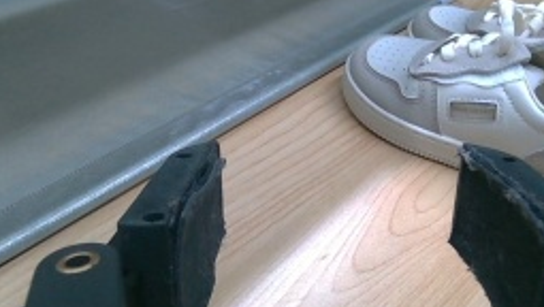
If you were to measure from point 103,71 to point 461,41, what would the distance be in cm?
22.6

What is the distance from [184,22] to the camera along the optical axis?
36.2 centimetres

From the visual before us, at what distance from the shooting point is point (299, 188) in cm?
24.9

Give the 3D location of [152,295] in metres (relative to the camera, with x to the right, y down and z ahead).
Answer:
(-0.019, 0.023, 0.075)

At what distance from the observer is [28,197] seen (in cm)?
23.7

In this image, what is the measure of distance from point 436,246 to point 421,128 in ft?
0.224

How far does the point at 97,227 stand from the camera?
0.228m

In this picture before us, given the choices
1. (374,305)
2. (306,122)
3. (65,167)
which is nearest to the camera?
(374,305)

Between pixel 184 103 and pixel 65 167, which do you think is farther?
pixel 184 103

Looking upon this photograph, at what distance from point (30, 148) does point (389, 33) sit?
0.852 feet

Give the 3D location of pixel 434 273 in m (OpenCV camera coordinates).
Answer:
(0.076, 0.057, 0.213)

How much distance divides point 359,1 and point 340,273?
0.875 ft

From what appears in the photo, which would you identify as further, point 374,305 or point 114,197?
point 114,197

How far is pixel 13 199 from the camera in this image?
0.236 meters

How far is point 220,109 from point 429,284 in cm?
15.4

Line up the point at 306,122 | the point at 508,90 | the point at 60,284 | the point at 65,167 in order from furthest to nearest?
the point at 306,122, the point at 65,167, the point at 508,90, the point at 60,284

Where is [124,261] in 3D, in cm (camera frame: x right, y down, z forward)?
(-2.3, 1.7, 7.4)

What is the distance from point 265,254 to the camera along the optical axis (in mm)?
219

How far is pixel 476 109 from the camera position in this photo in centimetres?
23.6

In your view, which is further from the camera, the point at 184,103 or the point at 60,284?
the point at 184,103

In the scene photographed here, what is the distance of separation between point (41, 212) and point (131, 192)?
4.2cm

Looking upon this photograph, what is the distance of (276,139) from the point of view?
27.6cm

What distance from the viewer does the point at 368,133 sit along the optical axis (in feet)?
0.930
